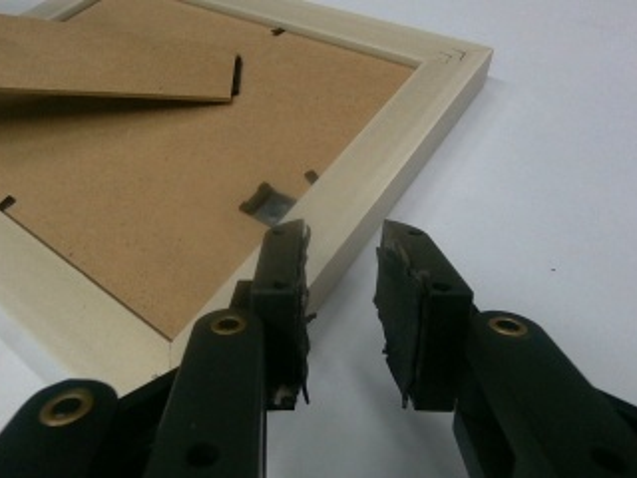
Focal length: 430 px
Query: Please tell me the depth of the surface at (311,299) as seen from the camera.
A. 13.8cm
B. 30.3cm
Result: A
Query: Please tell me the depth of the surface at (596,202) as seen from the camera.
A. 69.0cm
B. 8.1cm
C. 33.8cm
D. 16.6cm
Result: D
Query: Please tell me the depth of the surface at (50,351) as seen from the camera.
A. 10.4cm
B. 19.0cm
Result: A
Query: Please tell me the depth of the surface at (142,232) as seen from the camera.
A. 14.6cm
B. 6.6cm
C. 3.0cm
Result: A
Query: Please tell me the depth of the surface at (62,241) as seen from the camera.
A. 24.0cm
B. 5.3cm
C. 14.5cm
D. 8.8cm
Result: C
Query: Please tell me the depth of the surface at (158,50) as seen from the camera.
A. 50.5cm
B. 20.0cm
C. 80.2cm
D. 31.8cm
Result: B
